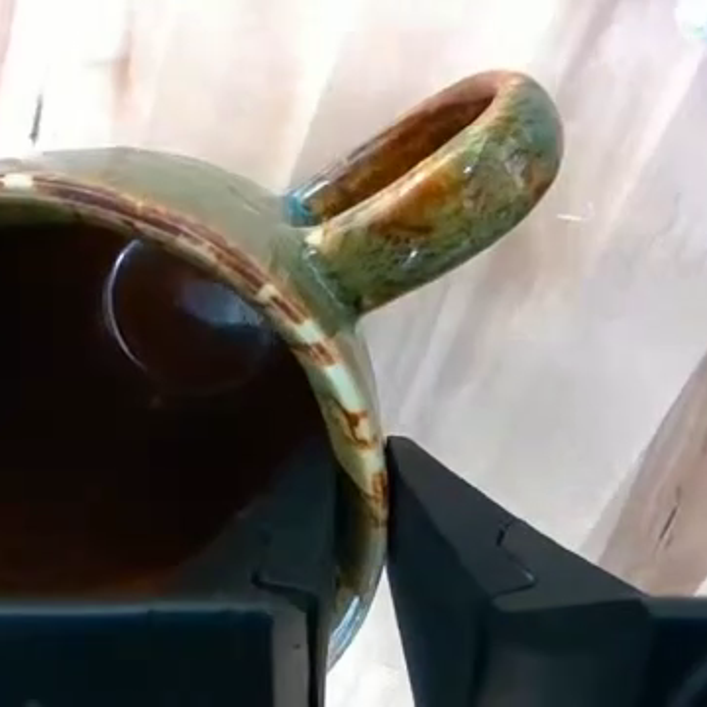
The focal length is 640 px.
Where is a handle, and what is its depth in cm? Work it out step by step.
Pixel: (415, 203)
Edge pixels: (321, 265), (555, 106)
Apparent size = sqrt((555 - 321)^2 + (265 - 106)^2) = 283 px
Physical size ≈ 4.6 cm
Distance from the camera = focal length * physical size / apparent size = 640 * 4.6 / 283 = 10.4 cm
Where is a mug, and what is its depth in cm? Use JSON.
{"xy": [36, 354], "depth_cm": 14.7}
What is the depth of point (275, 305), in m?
0.076
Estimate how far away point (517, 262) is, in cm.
19.5
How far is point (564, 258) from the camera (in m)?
0.193
